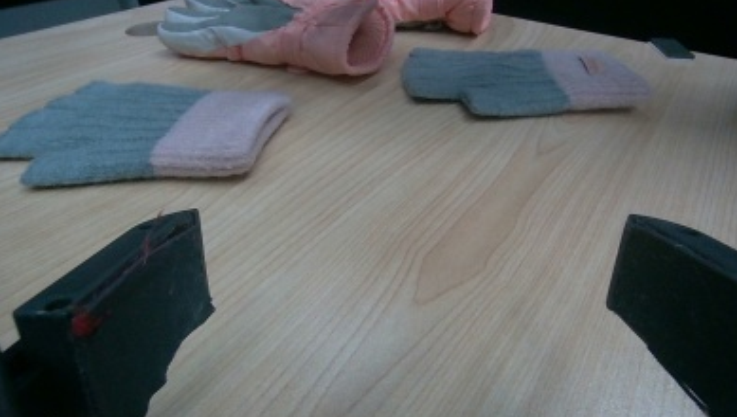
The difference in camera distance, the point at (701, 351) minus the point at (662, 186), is -14.0 cm.
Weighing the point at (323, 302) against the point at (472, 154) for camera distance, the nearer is the point at (323, 302).
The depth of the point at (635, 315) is 8.3 cm.
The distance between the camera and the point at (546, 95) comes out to 26.5 cm.
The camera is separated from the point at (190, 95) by 26.1 cm.
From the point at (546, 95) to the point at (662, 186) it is 9.1 cm.
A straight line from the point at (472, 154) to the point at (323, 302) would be 12.7 cm long.
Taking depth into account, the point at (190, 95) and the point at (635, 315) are 26.2 cm apart.
